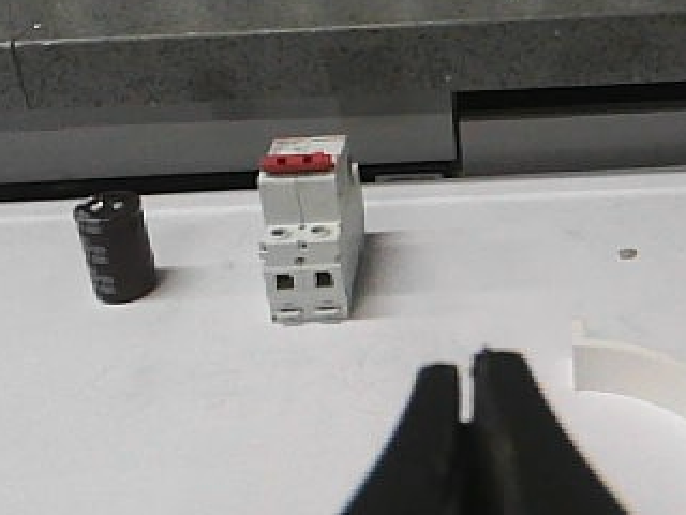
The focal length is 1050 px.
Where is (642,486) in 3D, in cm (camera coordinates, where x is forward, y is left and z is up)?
(37.3, -10.5, -8.0)

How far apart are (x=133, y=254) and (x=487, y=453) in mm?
439

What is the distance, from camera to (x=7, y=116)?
611mm

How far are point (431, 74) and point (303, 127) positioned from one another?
0.272ft

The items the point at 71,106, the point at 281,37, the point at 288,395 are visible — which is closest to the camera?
the point at 288,395

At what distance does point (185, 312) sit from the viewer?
510mm

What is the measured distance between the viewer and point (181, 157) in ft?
2.001

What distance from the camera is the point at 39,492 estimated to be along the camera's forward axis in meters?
0.416

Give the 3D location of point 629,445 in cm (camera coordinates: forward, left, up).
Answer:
(39.2, -10.6, -7.0)

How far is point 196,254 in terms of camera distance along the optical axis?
0.554 m

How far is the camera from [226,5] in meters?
0.601

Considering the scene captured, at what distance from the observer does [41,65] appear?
0.575m

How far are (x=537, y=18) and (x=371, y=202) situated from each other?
135 millimetres

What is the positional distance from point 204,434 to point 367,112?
223 millimetres

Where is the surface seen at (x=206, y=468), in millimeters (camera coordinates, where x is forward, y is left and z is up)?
(413, 50, -78)

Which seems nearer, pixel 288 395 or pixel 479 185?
pixel 288 395

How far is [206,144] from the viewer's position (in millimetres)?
602

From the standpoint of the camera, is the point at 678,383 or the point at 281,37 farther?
the point at 281,37

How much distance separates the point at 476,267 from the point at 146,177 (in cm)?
21.5

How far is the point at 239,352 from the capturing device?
0.475m

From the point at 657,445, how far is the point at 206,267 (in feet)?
0.811

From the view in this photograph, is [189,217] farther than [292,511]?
Yes

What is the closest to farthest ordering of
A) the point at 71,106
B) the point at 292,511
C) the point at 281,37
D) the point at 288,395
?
the point at 292,511 → the point at 288,395 → the point at 281,37 → the point at 71,106
